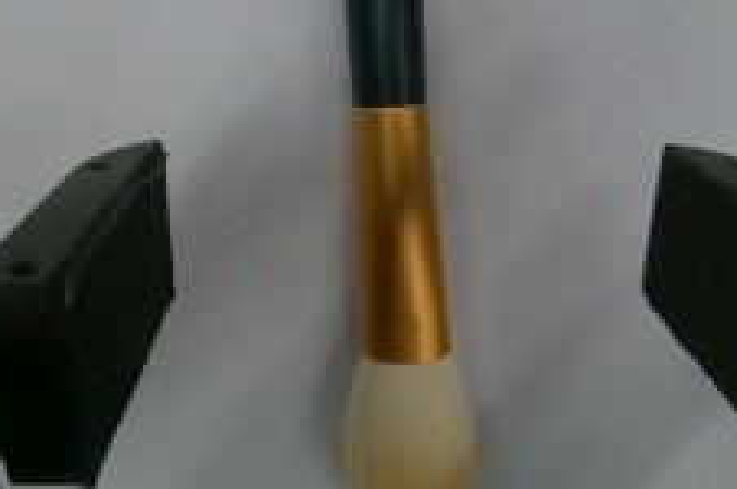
From the image, the width of the gold ferrule is estimated at 14 mm.
Seen from the camera, the makeup brush lies at a depth of 125 mm.
From the viewpoint of this photo, the gold ferrule is 126 mm away.
Seen from the camera, the black handle at [383, 27] lies at a depth of 117 mm.
